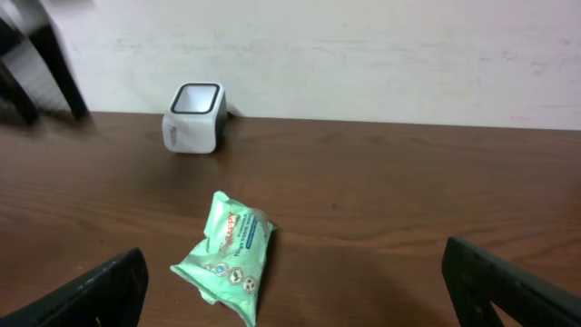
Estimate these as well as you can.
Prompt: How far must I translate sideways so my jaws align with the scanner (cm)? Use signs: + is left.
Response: +14.9

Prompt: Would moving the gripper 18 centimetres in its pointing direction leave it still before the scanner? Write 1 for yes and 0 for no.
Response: 1

